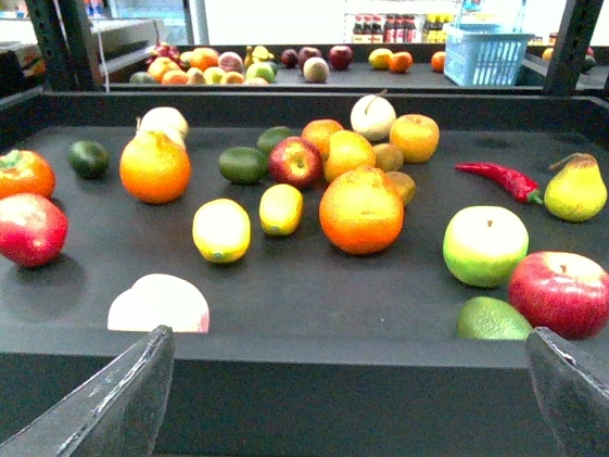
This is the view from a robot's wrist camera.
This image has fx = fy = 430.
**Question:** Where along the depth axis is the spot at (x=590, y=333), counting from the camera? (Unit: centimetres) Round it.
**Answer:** 34 cm

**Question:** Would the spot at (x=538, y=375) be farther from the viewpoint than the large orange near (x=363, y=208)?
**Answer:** no

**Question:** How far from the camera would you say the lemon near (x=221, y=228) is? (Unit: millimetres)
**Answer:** 478 mm

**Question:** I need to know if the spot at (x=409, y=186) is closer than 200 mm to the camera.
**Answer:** no

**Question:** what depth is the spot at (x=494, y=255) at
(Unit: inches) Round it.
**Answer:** 16 in

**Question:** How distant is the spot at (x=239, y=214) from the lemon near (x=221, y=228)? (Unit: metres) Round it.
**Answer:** 0.03 m

